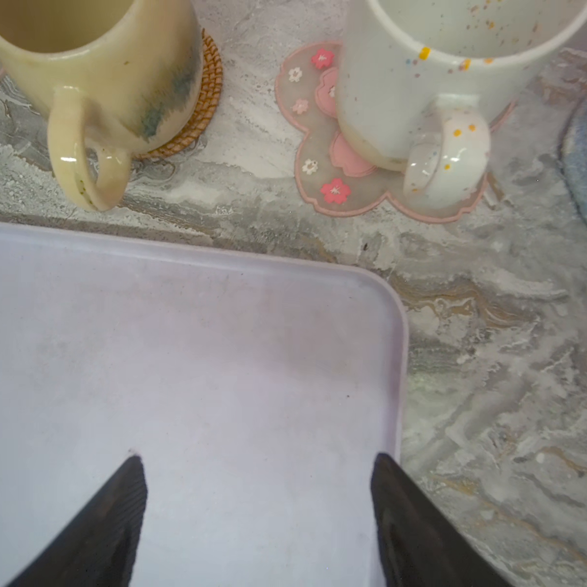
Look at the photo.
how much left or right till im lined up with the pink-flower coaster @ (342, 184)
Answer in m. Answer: 0.056 meters to the right.
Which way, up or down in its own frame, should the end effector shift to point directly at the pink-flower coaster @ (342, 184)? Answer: Up.
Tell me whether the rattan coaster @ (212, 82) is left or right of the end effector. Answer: Left.
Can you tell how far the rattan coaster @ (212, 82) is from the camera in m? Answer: 0.231 meters.
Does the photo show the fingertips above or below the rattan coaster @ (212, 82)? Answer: Below.
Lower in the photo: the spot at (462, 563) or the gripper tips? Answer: The spot at (462, 563).
